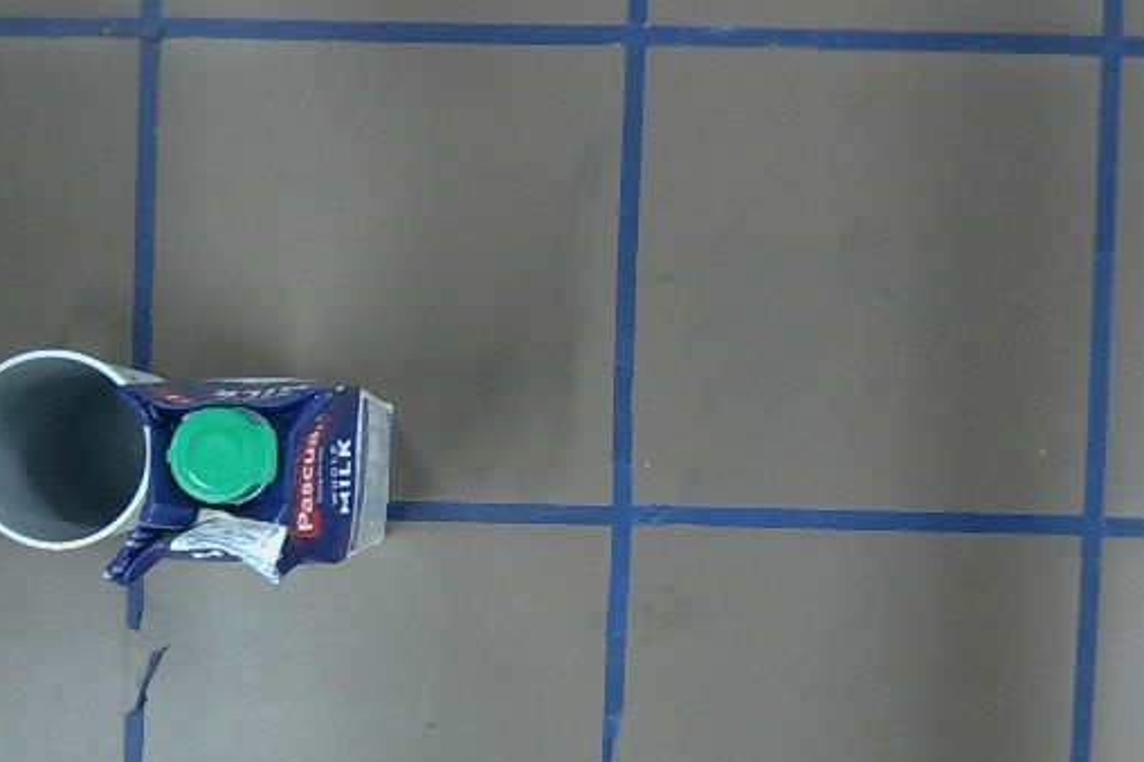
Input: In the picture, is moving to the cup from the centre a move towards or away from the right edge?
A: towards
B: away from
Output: B
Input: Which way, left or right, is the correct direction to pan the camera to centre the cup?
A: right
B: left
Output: B
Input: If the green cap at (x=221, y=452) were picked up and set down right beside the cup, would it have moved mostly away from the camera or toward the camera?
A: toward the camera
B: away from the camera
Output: B
